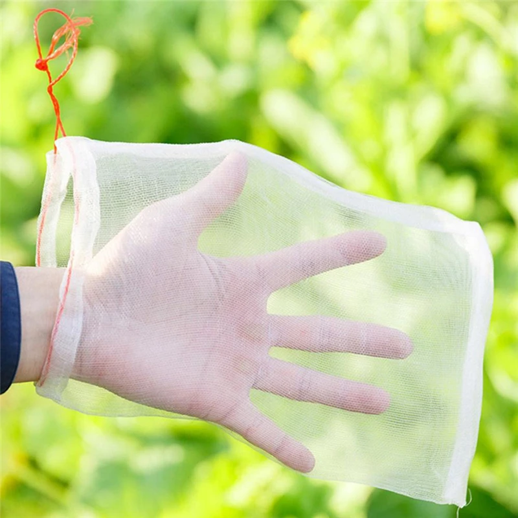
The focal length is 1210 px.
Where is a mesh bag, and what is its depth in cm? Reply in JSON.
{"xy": [267, 309], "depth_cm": 66.5}
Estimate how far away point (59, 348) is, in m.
0.598
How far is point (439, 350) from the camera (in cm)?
68.9
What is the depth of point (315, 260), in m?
0.663
